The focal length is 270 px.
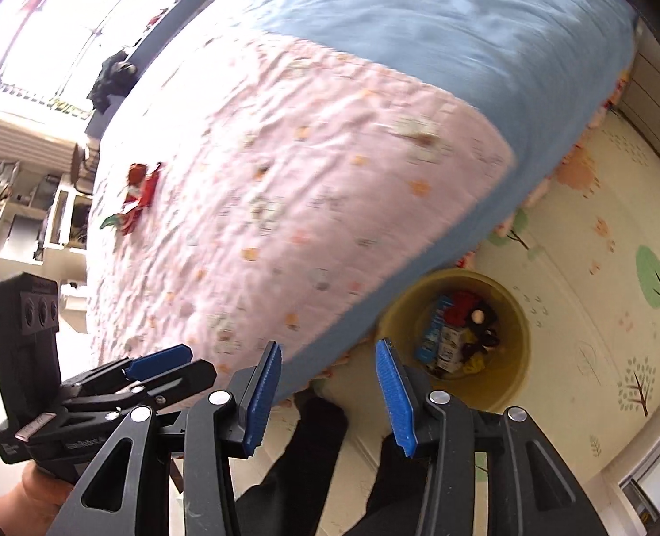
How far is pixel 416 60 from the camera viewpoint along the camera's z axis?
25.0cm

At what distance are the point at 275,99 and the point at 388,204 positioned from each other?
239mm

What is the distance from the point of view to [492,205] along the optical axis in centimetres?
33.3

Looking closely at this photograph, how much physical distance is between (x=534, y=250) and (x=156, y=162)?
38.49 inches

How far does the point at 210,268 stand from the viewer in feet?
1.114

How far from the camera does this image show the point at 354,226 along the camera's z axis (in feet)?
0.839

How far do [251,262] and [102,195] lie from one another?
3.268ft

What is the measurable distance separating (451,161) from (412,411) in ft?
0.752

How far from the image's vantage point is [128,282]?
479 mm

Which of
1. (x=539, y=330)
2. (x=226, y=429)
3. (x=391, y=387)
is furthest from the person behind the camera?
(x=539, y=330)

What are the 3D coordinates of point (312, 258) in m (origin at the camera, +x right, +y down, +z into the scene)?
(-0.018, -0.009, 0.270)

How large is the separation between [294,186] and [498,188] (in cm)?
25.3

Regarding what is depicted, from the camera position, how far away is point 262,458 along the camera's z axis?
86.8 cm

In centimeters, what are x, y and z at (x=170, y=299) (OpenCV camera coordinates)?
(-25.5, 4.8, 38.1)

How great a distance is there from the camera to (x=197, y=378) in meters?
0.139

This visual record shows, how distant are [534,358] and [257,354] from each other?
67.5 cm

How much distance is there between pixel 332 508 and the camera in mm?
692

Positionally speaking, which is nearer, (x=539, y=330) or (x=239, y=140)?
(x=239, y=140)

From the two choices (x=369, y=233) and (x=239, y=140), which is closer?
(x=369, y=233)

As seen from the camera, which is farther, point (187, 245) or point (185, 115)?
point (185, 115)

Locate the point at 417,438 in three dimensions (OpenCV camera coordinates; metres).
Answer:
(0.025, 0.047, 0.063)

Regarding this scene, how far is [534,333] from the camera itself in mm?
546

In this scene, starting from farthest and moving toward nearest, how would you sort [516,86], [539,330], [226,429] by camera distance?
[539,330]
[516,86]
[226,429]
